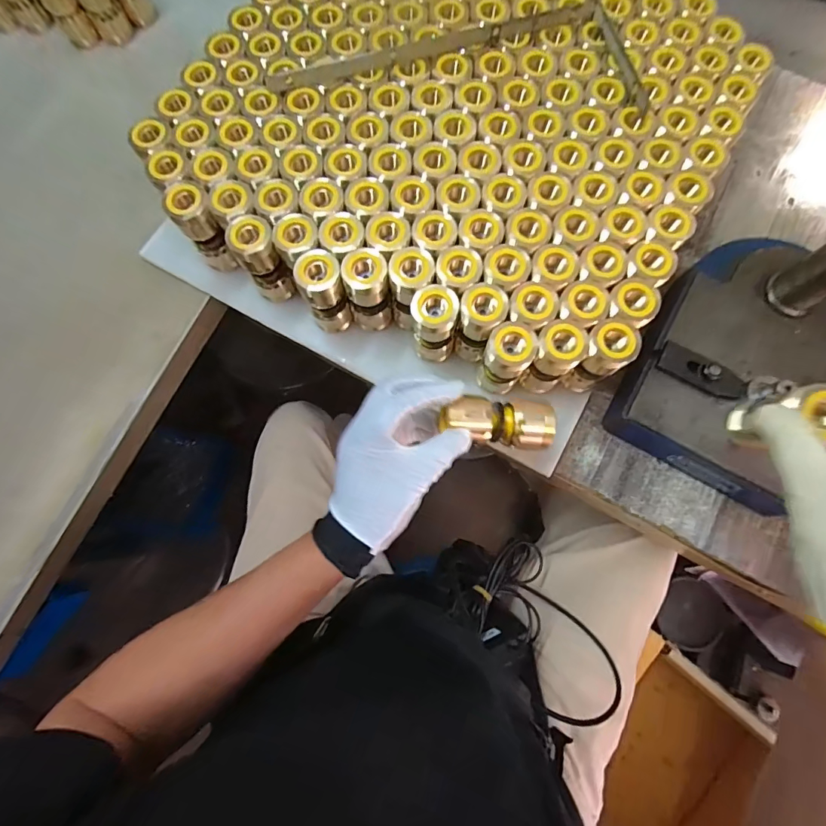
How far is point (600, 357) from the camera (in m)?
0.38
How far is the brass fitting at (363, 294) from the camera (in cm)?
42.2
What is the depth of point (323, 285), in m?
0.41
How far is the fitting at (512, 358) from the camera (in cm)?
40.7
